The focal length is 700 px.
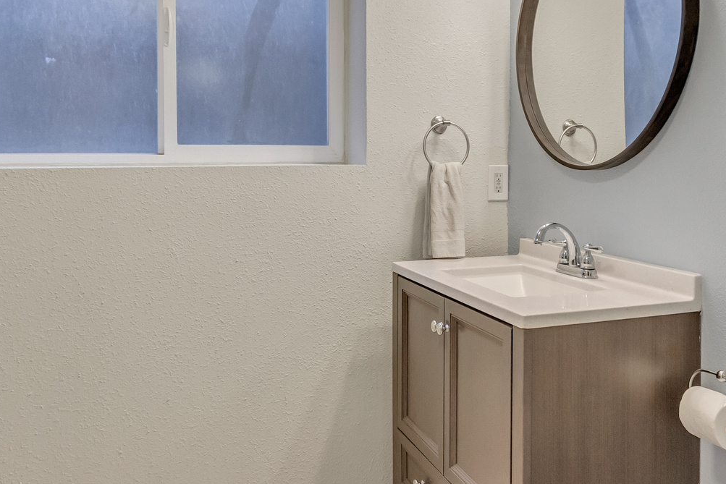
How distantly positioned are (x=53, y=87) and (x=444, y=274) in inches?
46.9

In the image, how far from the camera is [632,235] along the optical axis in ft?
5.41

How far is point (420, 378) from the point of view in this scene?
6.25 ft

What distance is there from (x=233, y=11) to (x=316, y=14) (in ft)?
0.85

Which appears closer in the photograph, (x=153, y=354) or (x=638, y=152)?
(x=638, y=152)

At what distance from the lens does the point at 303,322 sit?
80.7 inches

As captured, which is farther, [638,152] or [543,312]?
[638,152]

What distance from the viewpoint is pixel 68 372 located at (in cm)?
189

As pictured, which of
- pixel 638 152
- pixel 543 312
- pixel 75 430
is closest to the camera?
pixel 543 312

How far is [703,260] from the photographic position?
1446mm

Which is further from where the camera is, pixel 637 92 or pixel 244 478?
pixel 244 478

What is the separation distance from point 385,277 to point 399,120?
18.5 inches

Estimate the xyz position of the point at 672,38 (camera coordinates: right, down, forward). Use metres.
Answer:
(0.68, -0.45, 1.44)

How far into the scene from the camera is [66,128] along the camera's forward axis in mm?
1974

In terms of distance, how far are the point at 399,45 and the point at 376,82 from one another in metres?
0.14

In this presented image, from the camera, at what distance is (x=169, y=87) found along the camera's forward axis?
2.01m

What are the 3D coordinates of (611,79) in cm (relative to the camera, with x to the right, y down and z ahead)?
(62, -40, 166)

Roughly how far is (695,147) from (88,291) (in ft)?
4.96

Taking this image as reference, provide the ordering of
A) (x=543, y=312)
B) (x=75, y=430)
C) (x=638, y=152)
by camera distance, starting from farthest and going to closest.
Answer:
(x=75, y=430), (x=638, y=152), (x=543, y=312)

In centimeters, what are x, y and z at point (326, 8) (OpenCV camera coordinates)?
(-11, -75, 215)

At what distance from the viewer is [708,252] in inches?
56.2

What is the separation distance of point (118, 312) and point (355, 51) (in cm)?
99

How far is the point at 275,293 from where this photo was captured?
202 centimetres
